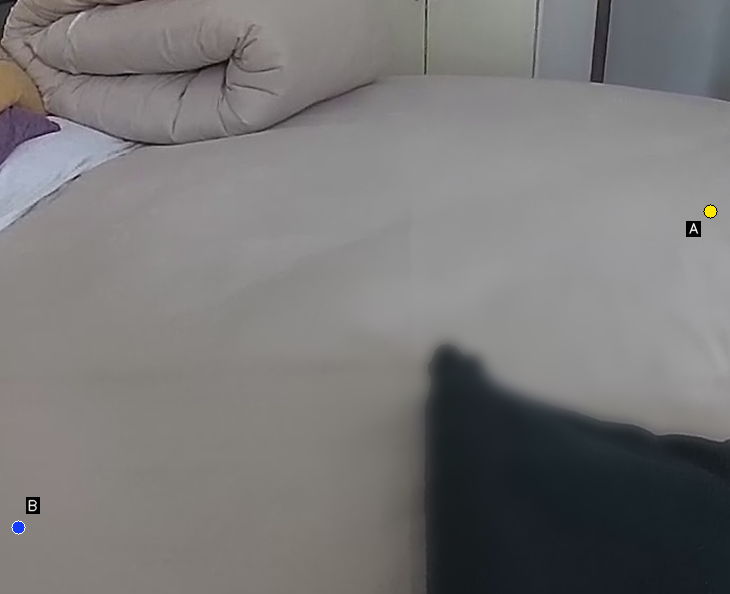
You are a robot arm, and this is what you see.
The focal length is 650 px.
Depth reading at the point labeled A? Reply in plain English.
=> The depth is 0.651m.
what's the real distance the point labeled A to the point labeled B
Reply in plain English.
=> I get 0.709m.
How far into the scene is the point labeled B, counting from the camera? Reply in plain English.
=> That's 0.311m.
